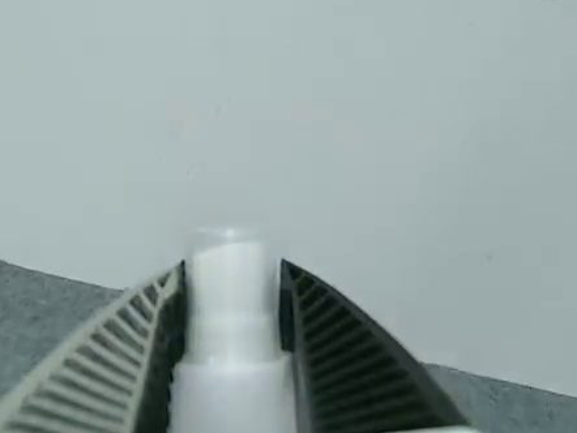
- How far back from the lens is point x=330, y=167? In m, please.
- 0.473 m
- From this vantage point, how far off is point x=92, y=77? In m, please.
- 0.415 m
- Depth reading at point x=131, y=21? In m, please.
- 0.397 m
